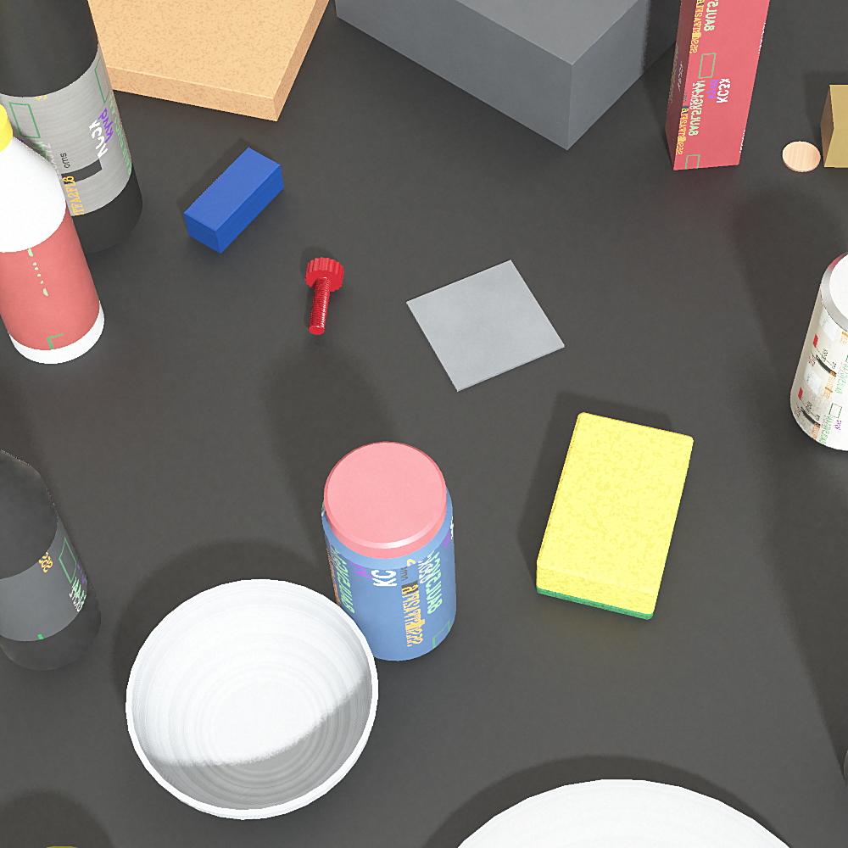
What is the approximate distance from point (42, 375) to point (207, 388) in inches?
4.15

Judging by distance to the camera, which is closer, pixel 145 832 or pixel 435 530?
pixel 435 530

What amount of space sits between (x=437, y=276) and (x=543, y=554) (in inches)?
9.09

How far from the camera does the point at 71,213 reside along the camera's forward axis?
3.540 feet

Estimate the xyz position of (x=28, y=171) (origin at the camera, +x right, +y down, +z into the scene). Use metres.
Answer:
(-0.221, -0.141, 0.949)

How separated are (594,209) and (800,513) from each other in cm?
25.4

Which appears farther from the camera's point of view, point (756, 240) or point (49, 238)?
point (756, 240)

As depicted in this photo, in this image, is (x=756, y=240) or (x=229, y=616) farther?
(x=756, y=240)

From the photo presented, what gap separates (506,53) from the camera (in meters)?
1.11

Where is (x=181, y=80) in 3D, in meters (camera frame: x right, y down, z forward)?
(-0.166, -0.235, 1.161)

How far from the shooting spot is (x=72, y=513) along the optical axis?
1.01 meters

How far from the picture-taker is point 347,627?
0.92 metres

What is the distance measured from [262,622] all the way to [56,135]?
12.60 inches

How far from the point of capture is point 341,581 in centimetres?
89.1

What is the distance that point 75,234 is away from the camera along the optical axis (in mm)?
1013

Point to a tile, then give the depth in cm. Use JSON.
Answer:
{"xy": [484, 325], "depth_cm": 107.2}

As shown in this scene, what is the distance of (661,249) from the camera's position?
110.1 centimetres

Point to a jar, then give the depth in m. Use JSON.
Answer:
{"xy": [392, 548], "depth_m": 0.840}

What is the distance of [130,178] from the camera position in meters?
1.10
